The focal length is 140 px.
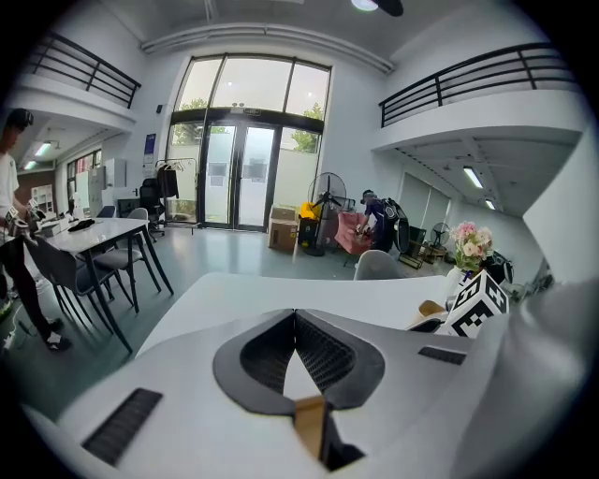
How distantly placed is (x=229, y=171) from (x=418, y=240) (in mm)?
5288

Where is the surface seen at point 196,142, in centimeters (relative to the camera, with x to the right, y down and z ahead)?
(-220.0, -212.1, 233.4)

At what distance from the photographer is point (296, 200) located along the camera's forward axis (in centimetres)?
319.2

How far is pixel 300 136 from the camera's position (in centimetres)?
272.1

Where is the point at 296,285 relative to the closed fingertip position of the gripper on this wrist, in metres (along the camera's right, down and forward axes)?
(-0.010, 0.086, 0.301)

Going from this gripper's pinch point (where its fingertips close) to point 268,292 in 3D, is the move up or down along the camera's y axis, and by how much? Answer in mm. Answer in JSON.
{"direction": "down", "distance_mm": 91}

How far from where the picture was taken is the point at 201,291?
0.31 m

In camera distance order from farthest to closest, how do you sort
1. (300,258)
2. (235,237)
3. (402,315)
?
(235,237)
(300,258)
(402,315)

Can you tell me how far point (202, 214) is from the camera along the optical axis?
2895 mm

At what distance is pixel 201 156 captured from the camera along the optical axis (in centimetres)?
243.4

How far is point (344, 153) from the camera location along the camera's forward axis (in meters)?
2.71

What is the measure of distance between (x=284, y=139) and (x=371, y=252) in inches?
120.62

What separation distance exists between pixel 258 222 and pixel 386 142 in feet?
10.87

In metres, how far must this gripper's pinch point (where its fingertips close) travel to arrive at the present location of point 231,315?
0.24

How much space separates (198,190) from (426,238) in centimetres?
713.2

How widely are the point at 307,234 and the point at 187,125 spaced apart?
144.09 inches

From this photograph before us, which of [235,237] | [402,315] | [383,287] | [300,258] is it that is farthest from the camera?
[235,237]

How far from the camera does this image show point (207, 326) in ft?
0.74

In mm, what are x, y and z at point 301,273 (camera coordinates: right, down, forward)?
(71, 487, 1965)

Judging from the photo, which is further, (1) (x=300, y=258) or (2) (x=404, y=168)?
(2) (x=404, y=168)

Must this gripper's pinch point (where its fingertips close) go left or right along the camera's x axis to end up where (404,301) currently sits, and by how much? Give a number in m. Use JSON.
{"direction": "right", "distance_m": 0.351}

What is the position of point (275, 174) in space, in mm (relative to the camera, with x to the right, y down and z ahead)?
(-461, -1419, 2901)

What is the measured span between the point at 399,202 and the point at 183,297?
14.836 ft

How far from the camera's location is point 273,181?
2.94 m

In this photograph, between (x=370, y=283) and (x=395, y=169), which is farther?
(x=395, y=169)

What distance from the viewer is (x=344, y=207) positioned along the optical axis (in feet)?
9.73
